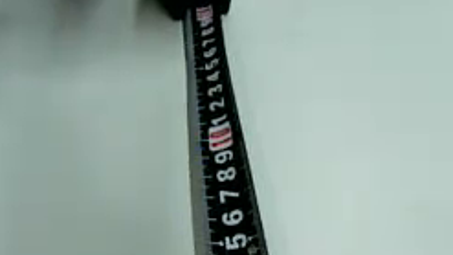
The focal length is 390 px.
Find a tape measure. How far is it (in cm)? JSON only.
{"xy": [230, 241], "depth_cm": 14.8}
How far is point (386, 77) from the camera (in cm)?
20.1
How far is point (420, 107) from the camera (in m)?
0.191
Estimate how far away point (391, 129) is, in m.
0.184
